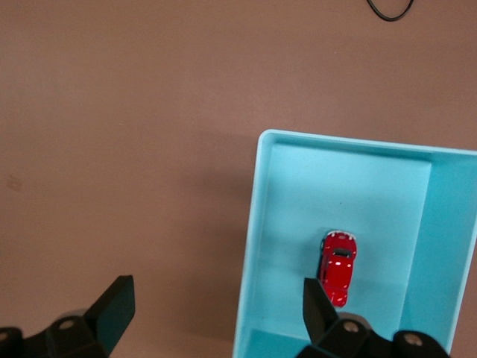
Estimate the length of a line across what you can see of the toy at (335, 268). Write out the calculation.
True size ≈ 4.6 cm
Opposite edges: (319, 265), (352, 272)
Apparent size = √((352 - 319)² + (272 - 265)²) = 34 px
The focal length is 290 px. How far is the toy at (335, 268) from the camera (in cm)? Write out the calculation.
Distance from the camera = focal length · true size / apparent size = 290 · 4.6 / 34 = 39.2 cm
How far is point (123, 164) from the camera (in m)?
0.462
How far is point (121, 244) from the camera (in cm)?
47.9
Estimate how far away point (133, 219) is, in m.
0.470
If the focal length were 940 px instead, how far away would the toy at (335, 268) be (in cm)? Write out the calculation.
Distance from the camera = focal length · true size / apparent size = 940 · 4.6 / 34 = 127.2 cm
